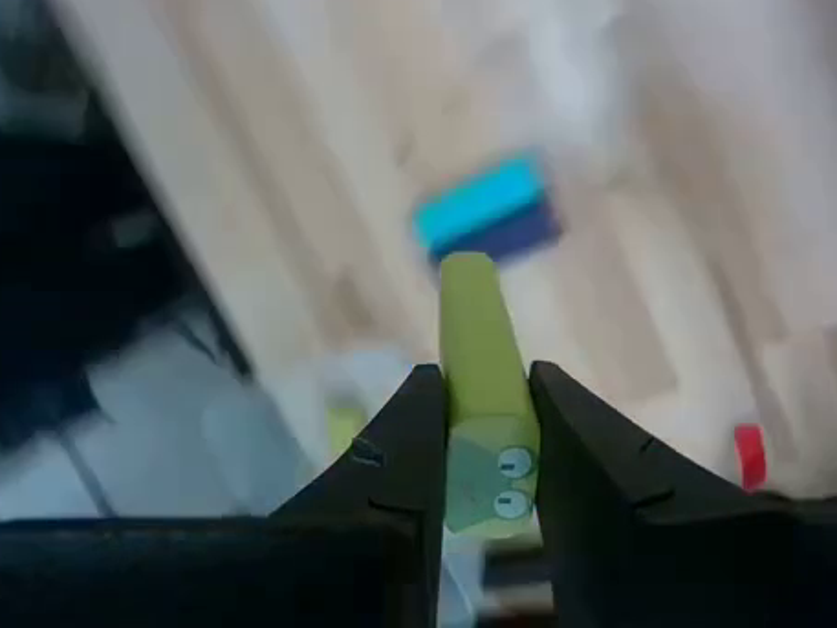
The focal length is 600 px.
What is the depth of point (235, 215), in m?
0.41
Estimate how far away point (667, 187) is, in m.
0.31
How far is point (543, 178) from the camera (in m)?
0.33
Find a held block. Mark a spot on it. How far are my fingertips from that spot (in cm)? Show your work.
Where the fingertips would meet: at (496, 394), depth ≈ 10.9 cm
Held block: at (486, 409), depth ≈ 8.8 cm
Ahead = object depth − fingertip depth = 8.8 − 10.9 = -2.1 cm
Right of the fingertips ≈ -0.3 cm
Down from the fingertips ≈ -0.1 cm
Distance = √(ahead² + right² + down²) = √((-2.1)² + (-0.3)² + (-0.1)²) = 2.1 cm
